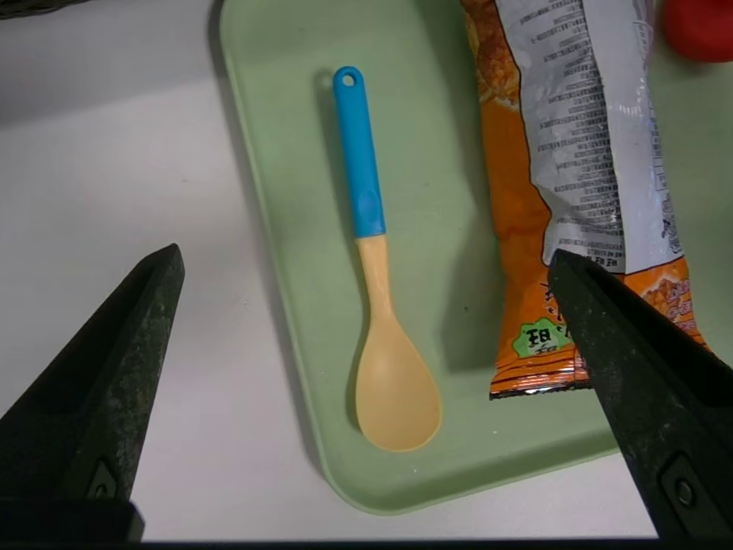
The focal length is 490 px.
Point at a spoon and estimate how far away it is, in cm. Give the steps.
Pixel: (397, 392)
Opposite edges: (370, 122), (403, 451)
Size in pixels = sqrt((403 - 370)**2 + (451 - 122)**2) = 331 px
True size ~ 15.5 cm
Depth = focal length * true size / size in pixels = 490 * 15.5 / 331 = 22.9 cm
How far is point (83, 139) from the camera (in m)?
0.236
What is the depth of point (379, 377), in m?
0.239
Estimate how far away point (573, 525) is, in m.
0.258
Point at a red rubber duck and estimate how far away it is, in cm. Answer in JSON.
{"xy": [712, 27], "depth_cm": 23.3}
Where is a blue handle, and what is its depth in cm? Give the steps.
Pixel: (349, 81)
Opposite edges: (346, 66), (370, 236)
Size in pixels = sqrt((370 - 346)**2 + (236 - 66)**2) = 172 px
True size ~ 7.8 cm
Depth = focal length * true size / size in pixels = 490 * 7.8 / 172 = 22.2 cm
